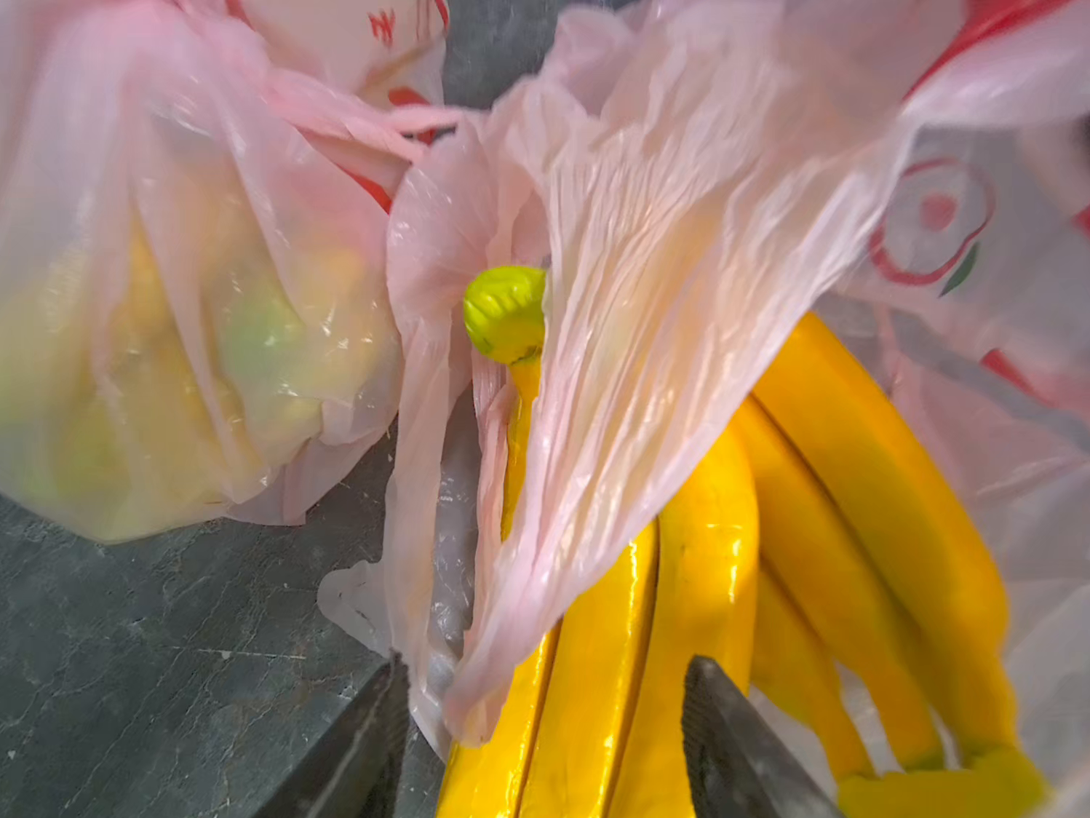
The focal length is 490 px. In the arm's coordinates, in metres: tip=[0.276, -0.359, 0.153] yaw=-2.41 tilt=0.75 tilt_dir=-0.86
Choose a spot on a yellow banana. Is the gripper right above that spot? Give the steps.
Yellow banana: at (912, 525)
Going straight down, the gripper lands at: (539, 620)
Offset right in the image: about 0.088 m
Offset up in the image: about 0.032 m
Image right, in the arm's axes = (cos(yaw), sin(yaw)) = (cos(-2.41), sin(-2.41)) = (-0.744, -0.668)
Image up, in the arm's axes = (-sin(yaw), cos(yaw)) = (0.668, -0.744)
Move = offset right * image right + offset up * image up = 0.088 * (-0.744, -0.668) + 0.032 * (0.668, -0.744) = (-0.044, -0.083) m
New position = tip + move = (0.276, -0.359) + (-0.044, -0.083) = (0.232, -0.442) m
Length of the move = sqrt((-0.044)^2 + (-0.083)^2) = 0.094 m
Lined up (within 0.02 m)? 0.094 >= 0.02, so no
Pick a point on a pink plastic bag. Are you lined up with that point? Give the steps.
Pink plastic bag: at (132, 322)
Going straight down, the gripper lands at: (539, 620)
Offset right in the image: about -0.122 m
Offset up in the image: about 0.088 m
Image right, in the arm's axes = (cos(yaw), sin(yaw)) = (cos(-2.41), sin(-2.41)) = (-0.744, -0.668)
Image up, in the arm's axes = (-sin(yaw), cos(yaw)) = (0.668, -0.744)
Move = offset right * image right + offset up * image up = -0.122 * (-0.744, -0.668) + 0.088 * (0.668, -0.744) = (0.150, 0.016) m
New position = tip + move = (0.276, -0.359) + (0.150, 0.016) = (0.426, -0.343) m
Length of the move = sqrt(0.150^2 + 0.016^2) = 0.151 m
Lined up (within 0.02 m)? 0.151 >= 0.02, so no
